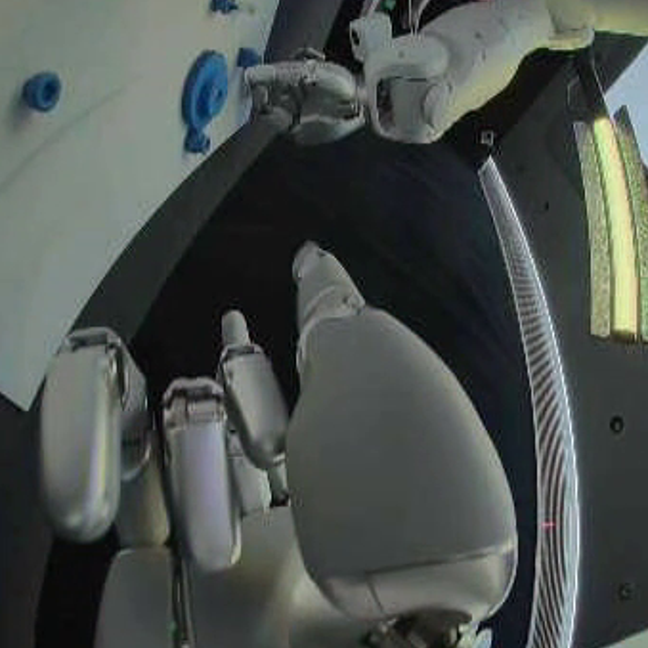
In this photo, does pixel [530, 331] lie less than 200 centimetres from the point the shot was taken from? yes
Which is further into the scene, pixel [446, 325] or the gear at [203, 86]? Pixel [446, 325] sits farther back.
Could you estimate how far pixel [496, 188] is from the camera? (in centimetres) It's about 182.7 centimetres away.
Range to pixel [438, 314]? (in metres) Around 0.978 metres.
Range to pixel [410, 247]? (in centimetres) That's 107.2 centimetres.
